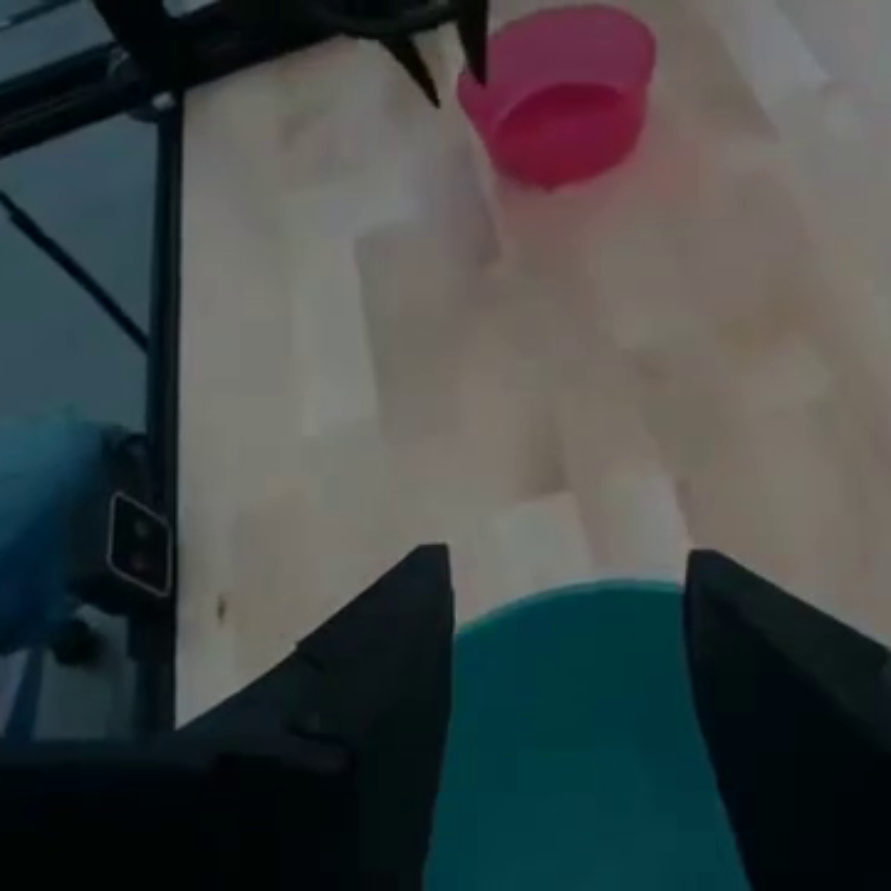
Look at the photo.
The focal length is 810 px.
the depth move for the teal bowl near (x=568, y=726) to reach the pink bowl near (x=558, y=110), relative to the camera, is farther
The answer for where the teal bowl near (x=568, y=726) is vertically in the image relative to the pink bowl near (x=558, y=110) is down.
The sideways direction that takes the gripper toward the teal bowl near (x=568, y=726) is right.
